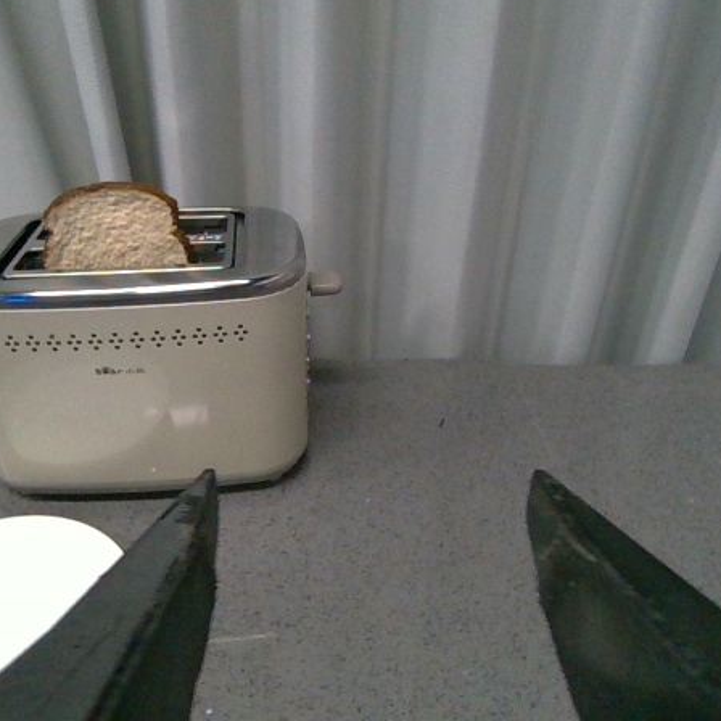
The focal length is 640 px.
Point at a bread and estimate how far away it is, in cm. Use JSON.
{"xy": [108, 226], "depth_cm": 43.5}
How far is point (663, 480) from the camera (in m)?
0.51
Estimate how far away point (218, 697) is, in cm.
35.7
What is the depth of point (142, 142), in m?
0.59
